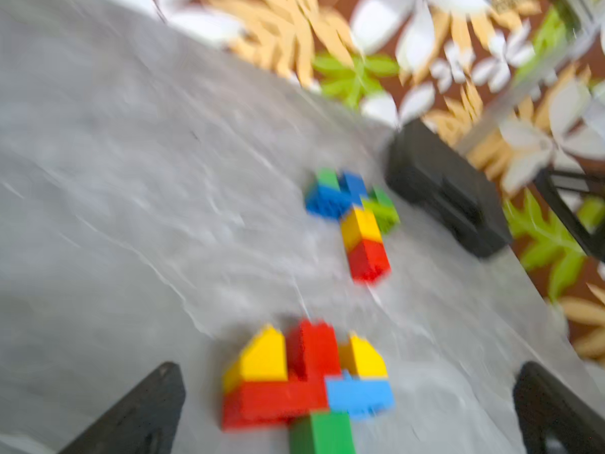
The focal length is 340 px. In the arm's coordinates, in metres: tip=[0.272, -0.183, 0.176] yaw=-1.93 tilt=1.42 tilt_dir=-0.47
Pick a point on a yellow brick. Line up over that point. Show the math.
Yellow brick: pixel (358, 225)
Spot straight below the gripper: below the picture
Offset right in the picture ≈ 0.109 m
Offset up in the picture ≈ 0.241 m
Picture right, in the arm's axes = (cos(yaw), sin(yaw)) = (cos(-1.93), sin(-1.93)) = (-0.352, -0.936)
Picture up, in the arm's axes = (-sin(yaw), cos(yaw)) = (0.936, -0.352)
Move = offset right × picture right + offset up × picture up = 0.109 × (-0.352, -0.936) + 0.241 × (0.936, -0.352) = (0.187, -0.187) m
New position = tip + move = (0.272, -0.183) + (0.187, -0.187) = (0.459, -0.370) m
Distance to move = √(0.187² + (-0.187)²) = 0.264 m
Lined up already (within 0.02 m)? 0.264 ≥ 0.02, so no
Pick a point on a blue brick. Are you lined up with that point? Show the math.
Blue brick: pixel (362, 398)
Spot straight below the gripper: below the picture
Offset right in the picture ≈ 0.107 m
Offset up in the picture ≈ 0.066 m
Picture right, in the arm's axes = (cos(yaw), sin(yaw)) = (cos(-1.93), sin(-1.93)) = (-0.352, -0.936)
Picture up, in the arm's axes = (-sin(yaw), cos(yaw)) = (0.936, -0.352)
Move = offset right × picture right + offset up × picture up = 0.107 × (-0.352, -0.936) + 0.066 × (0.936, -0.352) = (0.024, -0.123) m
New position = tip + move = (0.272, -0.183) + (0.024, -0.123) = (0.296, -0.306) m
Distance to move = √(0.024² + (-0.123)²) = 0.125 m
Lined up (within 0.02 m)? 0.125 ≥ 0.02, so no
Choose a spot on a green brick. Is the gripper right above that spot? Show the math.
Green brick: pixel (321, 440)
Spot straight below the gripper: below the picture
Offset right in the picture ≈ 0.077 m
Offset up in the picture ≈ 0.036 m
Picture right, in the arm's axes = (cos(yaw), sin(yaw)) = (cos(-1.93), sin(-1.93)) = (-0.352, -0.936)
Picture up, in the arm's axes = (-sin(yaw), cos(yaw)) = (0.936, -0.352)
Move = offset right × picture right + offset up × picture up = 0.077 × (-0.352, -0.936) + 0.036 × (0.936, -0.352) = (0.007, -0.085) m
New position = tip + move = (0.272, -0.183) + (0.007, -0.085) = (0.279, -0.268) m
Distance to move = √(0.007² + (-0.085)²) = 0.085 m
Lined up (within 0.02 m)? 0.085 ≥ 0.02, so no
